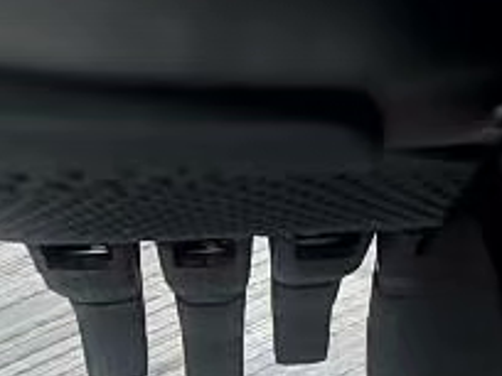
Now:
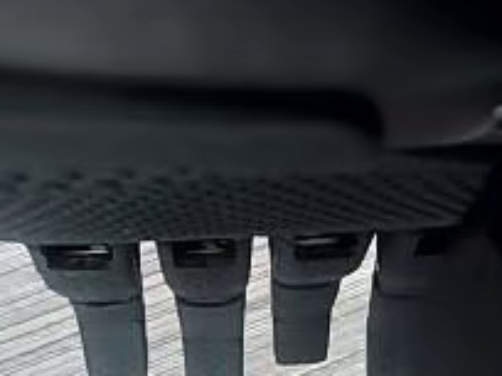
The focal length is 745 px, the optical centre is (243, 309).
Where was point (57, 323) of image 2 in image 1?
out of view
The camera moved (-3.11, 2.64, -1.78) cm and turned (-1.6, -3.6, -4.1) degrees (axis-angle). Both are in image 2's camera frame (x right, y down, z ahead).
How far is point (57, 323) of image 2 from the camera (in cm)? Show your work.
In image 1: out of view, so can't triangulate
Depth by eye ≈ 57.2 cm
